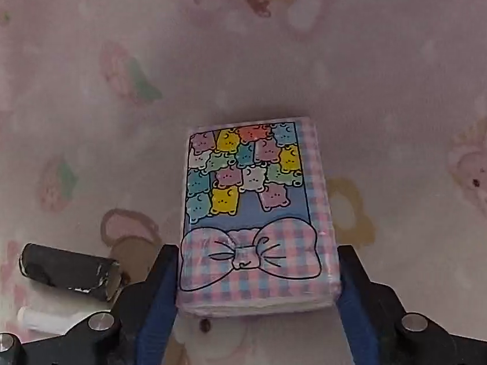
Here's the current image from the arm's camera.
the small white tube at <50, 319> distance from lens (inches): 4.7
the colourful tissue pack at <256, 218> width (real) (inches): 2.0
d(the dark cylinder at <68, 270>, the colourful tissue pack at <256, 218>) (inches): 3.3
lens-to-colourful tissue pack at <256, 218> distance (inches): 4.6
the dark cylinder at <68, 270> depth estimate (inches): 5.1
